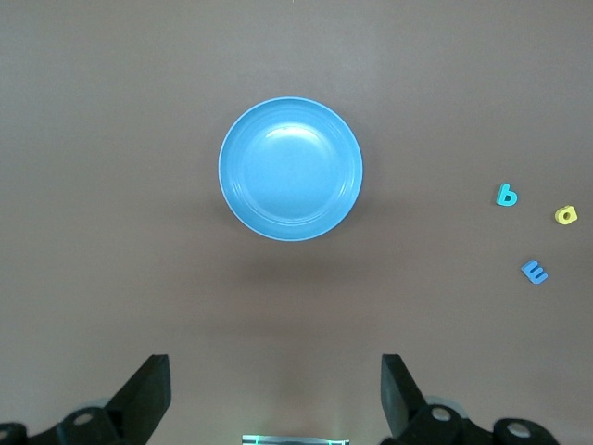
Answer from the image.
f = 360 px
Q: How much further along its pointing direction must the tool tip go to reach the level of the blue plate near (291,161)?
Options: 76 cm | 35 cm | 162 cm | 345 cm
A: 35 cm
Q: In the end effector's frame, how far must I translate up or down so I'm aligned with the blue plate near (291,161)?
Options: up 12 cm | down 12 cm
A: up 12 cm
